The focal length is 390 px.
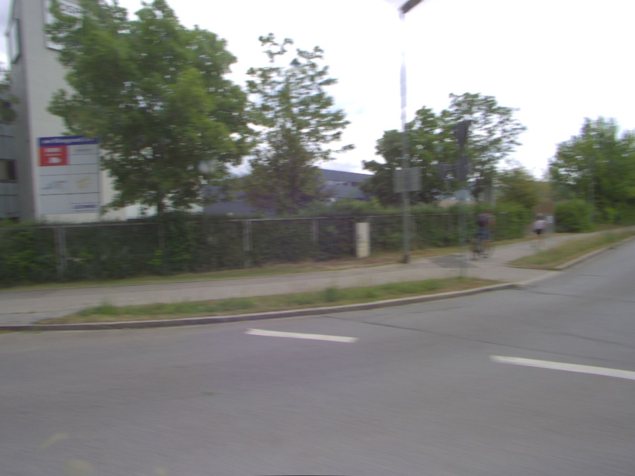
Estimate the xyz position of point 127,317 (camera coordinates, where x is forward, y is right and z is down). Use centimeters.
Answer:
(673, -335, 135)

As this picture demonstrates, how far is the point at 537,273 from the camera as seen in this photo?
37.1 ft

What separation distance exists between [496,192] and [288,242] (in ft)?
66.9

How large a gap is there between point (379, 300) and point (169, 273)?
7.76 m

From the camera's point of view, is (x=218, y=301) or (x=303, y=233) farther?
(x=303, y=233)

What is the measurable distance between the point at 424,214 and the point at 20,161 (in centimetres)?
2856

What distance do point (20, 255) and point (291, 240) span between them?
879cm

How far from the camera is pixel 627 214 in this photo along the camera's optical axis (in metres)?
50.1

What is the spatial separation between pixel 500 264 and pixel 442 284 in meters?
5.27

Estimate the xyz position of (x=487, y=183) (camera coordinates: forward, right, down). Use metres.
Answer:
(25.61, 10.92, -3.35)

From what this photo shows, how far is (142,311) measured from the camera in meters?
7.15

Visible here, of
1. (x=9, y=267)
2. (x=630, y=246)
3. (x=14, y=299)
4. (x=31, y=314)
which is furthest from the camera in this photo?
(x=630, y=246)

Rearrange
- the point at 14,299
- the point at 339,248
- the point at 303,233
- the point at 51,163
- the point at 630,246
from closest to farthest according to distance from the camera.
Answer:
the point at 14,299
the point at 51,163
the point at 303,233
the point at 339,248
the point at 630,246

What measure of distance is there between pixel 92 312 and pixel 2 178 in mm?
30586

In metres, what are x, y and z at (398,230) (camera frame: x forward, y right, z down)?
(18.71, 3.83, -0.32)

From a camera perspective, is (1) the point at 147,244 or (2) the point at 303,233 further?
(2) the point at 303,233

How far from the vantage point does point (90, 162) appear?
12.3 meters

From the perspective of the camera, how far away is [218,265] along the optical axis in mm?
13603

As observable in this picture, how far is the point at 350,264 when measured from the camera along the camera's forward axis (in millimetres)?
14402

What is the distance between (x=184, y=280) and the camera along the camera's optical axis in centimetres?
1038

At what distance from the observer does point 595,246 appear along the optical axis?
1839 centimetres

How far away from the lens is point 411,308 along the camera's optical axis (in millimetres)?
7279
